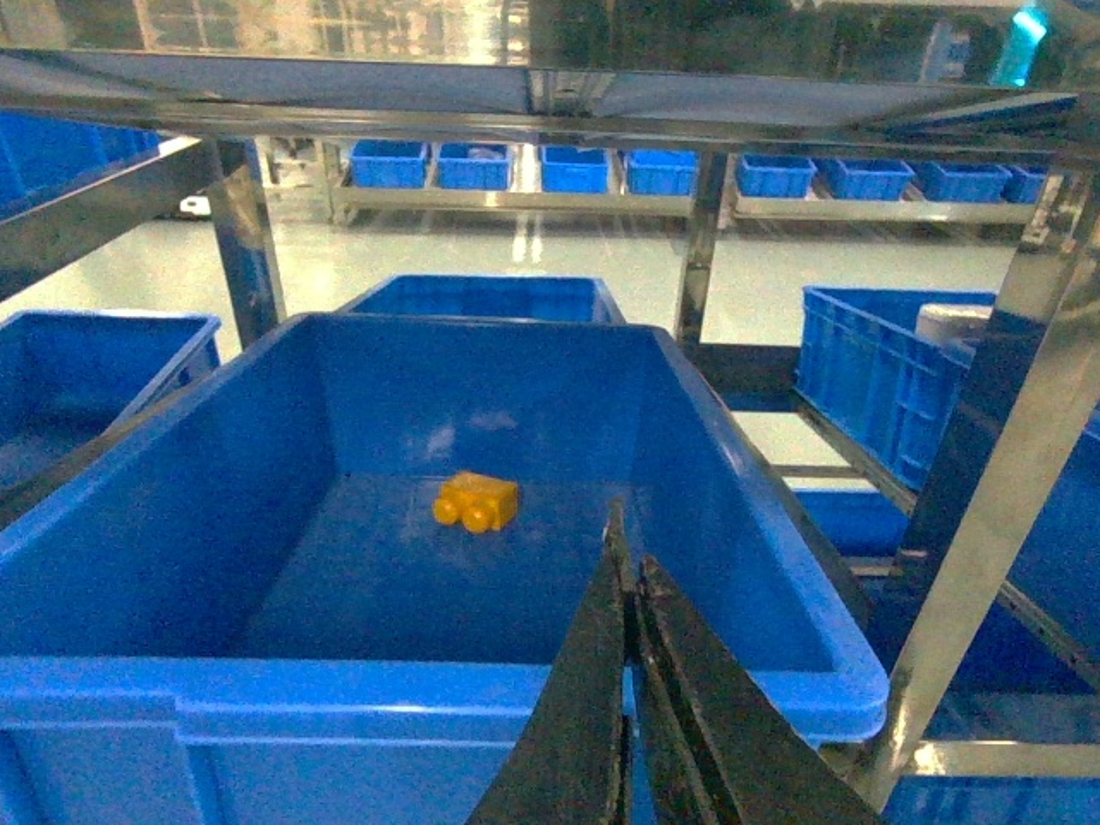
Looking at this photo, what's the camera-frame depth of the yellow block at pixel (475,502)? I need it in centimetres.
62
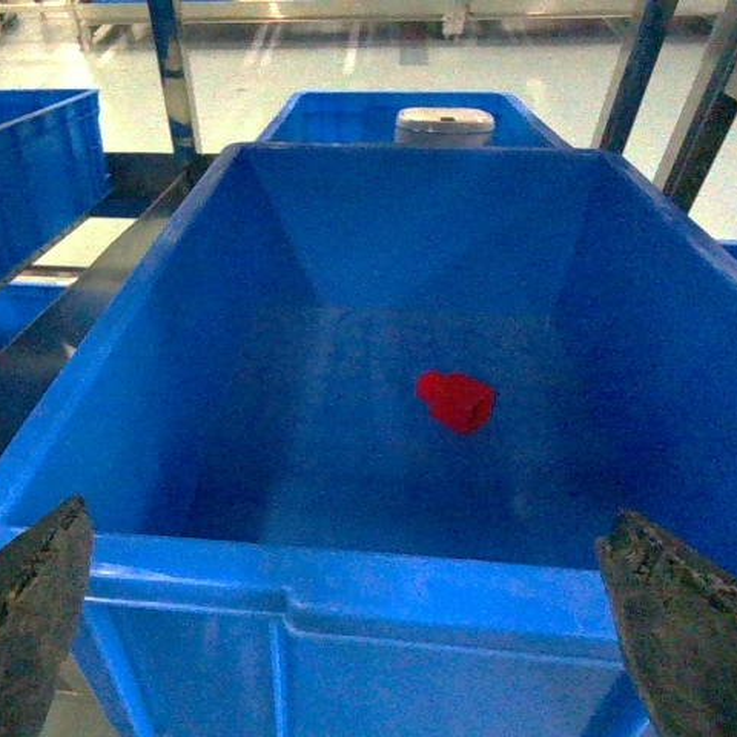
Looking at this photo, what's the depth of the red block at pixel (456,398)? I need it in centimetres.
48
